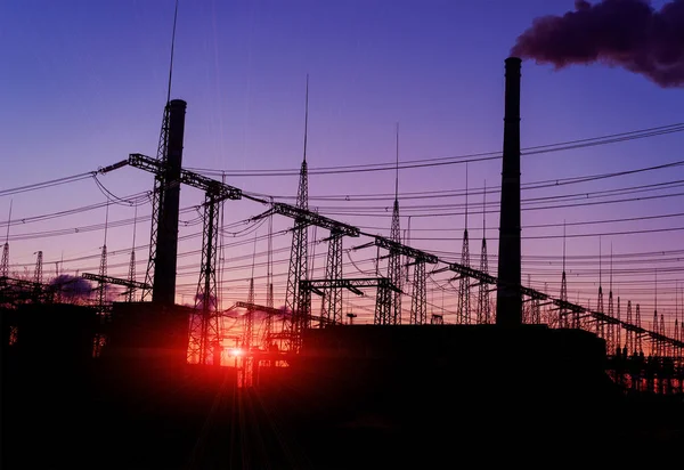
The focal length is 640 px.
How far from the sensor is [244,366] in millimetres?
53188

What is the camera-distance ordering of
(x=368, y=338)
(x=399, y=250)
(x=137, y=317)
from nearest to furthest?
(x=368, y=338) < (x=137, y=317) < (x=399, y=250)

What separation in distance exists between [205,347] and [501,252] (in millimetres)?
17748

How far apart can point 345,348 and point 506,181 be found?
526 inches

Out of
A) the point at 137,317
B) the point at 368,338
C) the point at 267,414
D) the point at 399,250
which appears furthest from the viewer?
the point at 399,250

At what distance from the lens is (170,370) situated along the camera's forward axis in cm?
4169

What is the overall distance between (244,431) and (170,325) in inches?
818

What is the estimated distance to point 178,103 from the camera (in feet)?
165

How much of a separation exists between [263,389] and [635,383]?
109ft

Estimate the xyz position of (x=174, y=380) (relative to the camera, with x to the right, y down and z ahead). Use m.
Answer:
(-10.79, 9.39, 41.06)

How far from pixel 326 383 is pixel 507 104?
18948 mm

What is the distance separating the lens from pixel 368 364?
3512 centimetres

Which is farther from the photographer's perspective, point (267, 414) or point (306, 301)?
point (306, 301)

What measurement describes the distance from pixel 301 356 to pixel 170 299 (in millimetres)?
11577

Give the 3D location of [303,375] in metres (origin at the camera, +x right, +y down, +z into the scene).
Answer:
(-2.44, 8.99, 40.59)

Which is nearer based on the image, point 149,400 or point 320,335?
point 149,400

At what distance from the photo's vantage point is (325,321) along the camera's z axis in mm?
46344

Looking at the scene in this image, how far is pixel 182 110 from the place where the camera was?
1981 inches

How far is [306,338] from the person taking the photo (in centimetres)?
4200

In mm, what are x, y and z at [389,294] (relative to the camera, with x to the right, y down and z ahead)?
(3299, 4173, 44312)

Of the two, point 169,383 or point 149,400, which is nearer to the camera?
point 149,400

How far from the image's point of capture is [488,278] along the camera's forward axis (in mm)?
58375

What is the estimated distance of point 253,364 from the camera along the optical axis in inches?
2147
